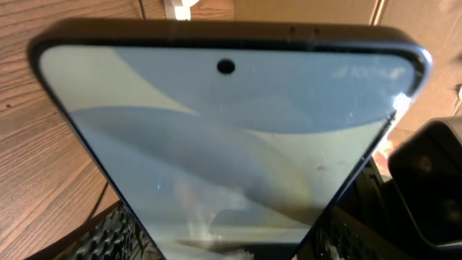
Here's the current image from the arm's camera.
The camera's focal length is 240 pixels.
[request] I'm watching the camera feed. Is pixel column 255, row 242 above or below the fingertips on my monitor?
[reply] Below.
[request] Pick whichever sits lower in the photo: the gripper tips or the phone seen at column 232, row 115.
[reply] The gripper tips.
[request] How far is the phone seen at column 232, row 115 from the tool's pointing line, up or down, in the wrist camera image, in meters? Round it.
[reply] Up 0.05 metres.
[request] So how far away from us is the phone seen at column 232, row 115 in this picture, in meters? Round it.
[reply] Roughly 0.06 metres.
